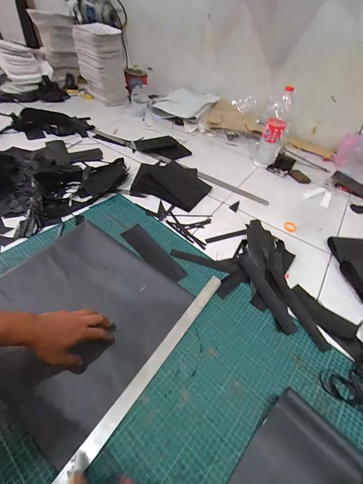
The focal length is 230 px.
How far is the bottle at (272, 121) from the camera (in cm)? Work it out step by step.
Edges: (286, 86), (267, 167)
Physical size ~ 35.4 cm
Size in the image = sqrt((286 - 267)**2 + (167 - 86)**2) = 83 px
Depth = focal length * physical size / size in the image = 230 * 35.4 / 83 = 98.1 cm
